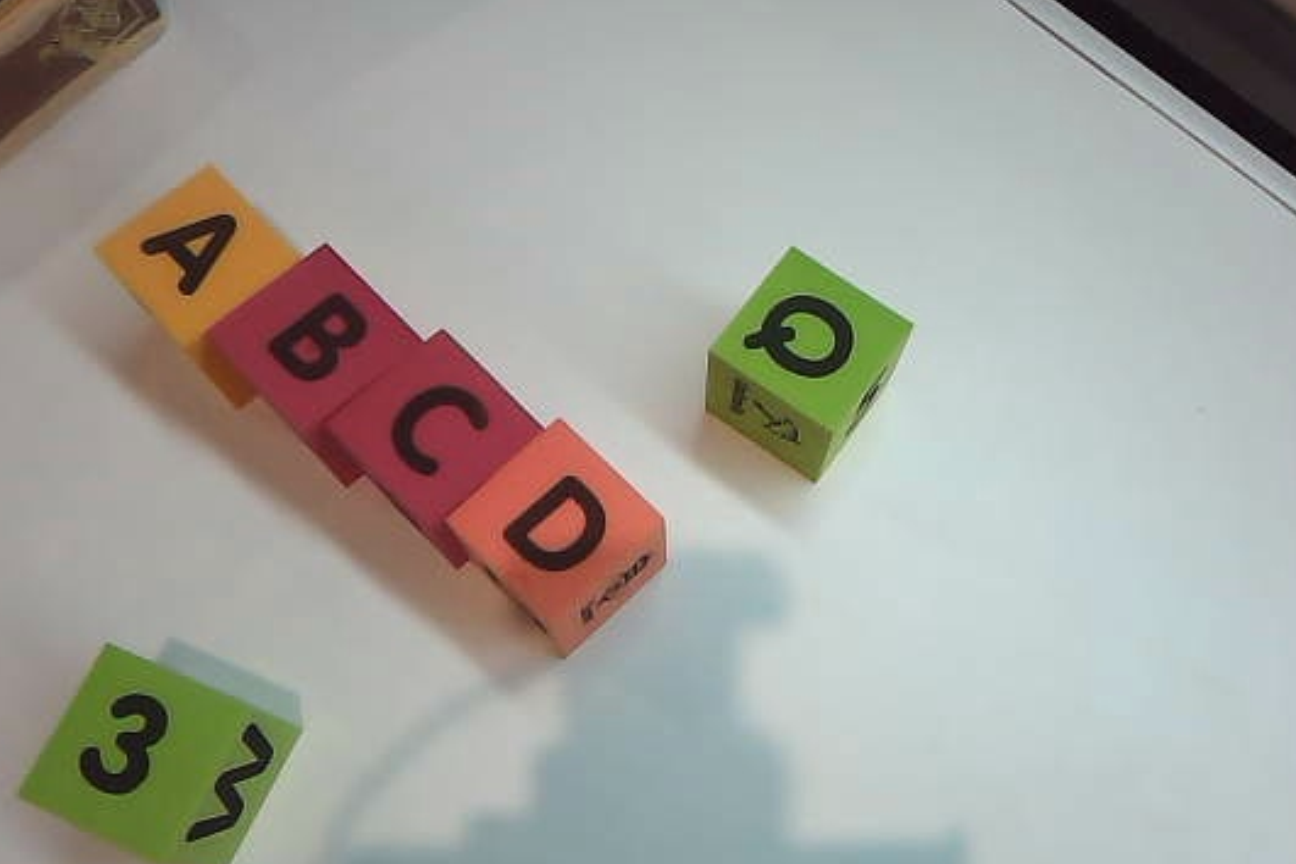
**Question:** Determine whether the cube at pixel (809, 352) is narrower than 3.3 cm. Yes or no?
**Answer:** No

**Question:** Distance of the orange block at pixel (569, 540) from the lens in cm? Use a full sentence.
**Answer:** From where the picture was taken, the orange block at pixel (569, 540) is about 35.5 cm away.

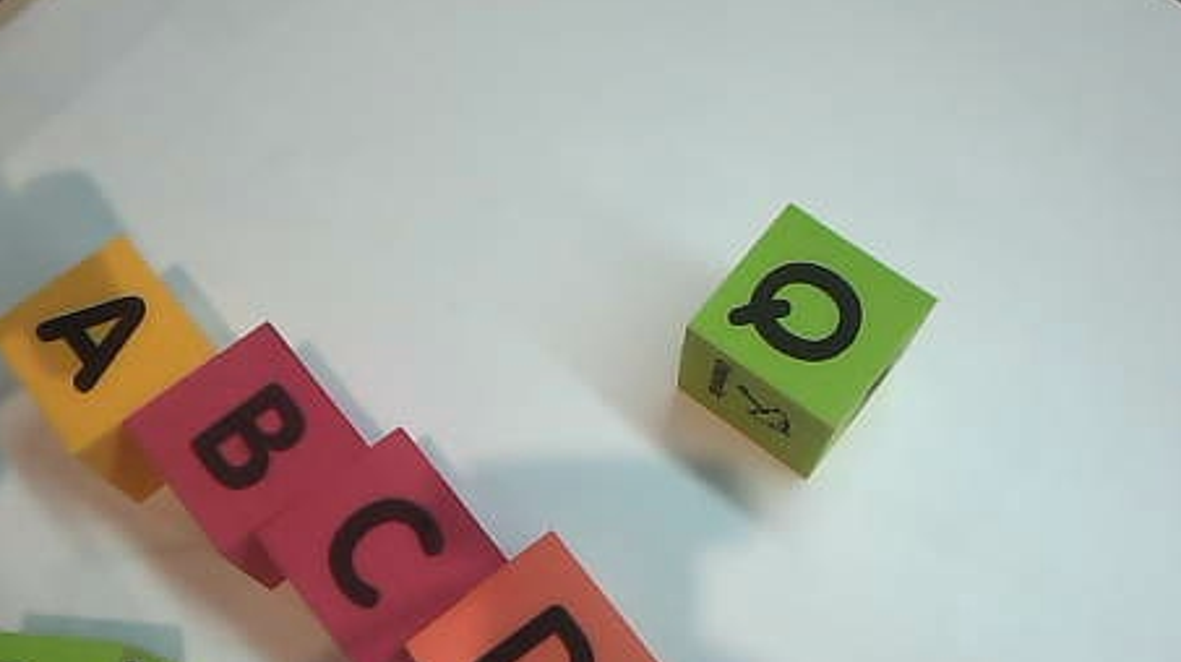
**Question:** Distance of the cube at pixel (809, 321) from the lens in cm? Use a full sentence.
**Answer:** From where the picture was taken, the cube at pixel (809, 321) is about 33.8 cm away.

